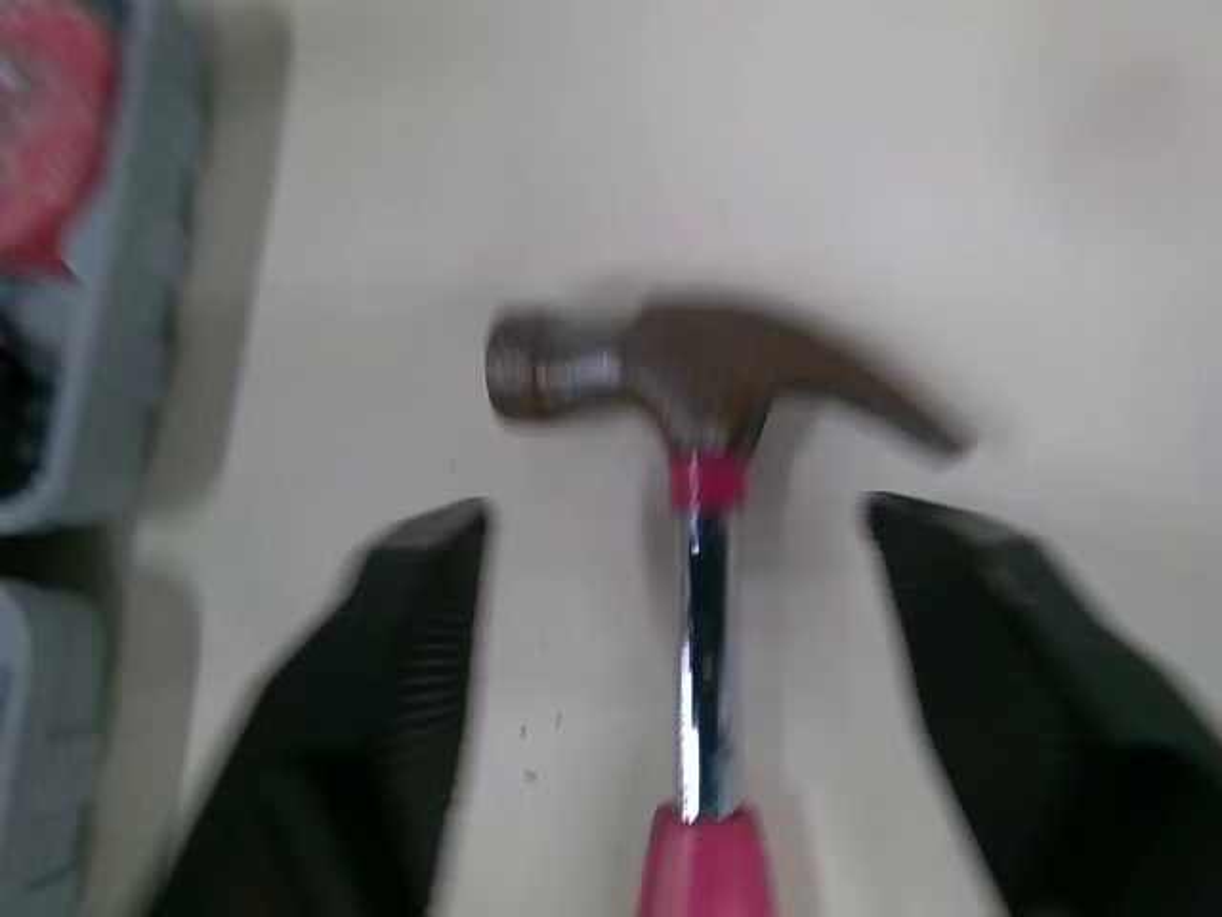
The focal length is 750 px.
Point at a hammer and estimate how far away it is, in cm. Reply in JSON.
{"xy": [701, 363], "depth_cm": 11.5}
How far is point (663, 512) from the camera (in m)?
0.125
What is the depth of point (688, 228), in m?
0.132
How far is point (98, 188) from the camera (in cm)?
15.0
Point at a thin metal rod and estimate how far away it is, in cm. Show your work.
Position in the image: (707, 744)
Edge pixels: (708, 512), (708, 818)
Apparent size = 818 - 512 = 306 px
Actual size ≈ 4.4 cm
Distance from the camera = focal length * actual size / apparent size = 750 * 4.4 / 306 = 10.8 cm
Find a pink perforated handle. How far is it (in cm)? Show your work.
Position in the image: (707, 868)
Edge pixels: (648, 861), (766, 861)
Apparent size = 766 - 648 = 118 px
Actual size ≈ 1.7 cm
Distance from the camera = focal length * actual size / apparent size = 750 * 1.7 / 118 = 10.8 cm
